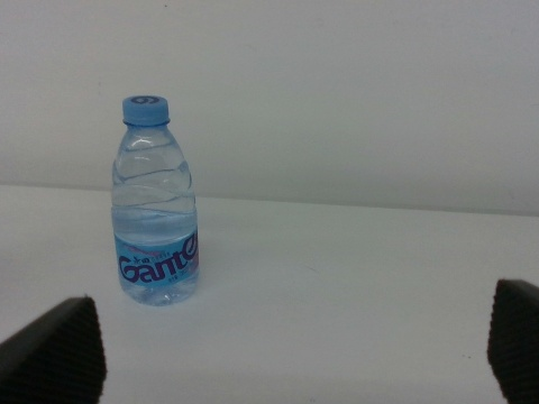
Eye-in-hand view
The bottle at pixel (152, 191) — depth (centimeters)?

38.8 centimeters

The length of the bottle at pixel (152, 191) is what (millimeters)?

171 millimeters

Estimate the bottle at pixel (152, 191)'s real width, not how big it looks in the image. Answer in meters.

0.063 meters

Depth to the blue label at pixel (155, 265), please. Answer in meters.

0.408 meters

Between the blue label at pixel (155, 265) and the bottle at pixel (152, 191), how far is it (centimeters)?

6.2 centimeters

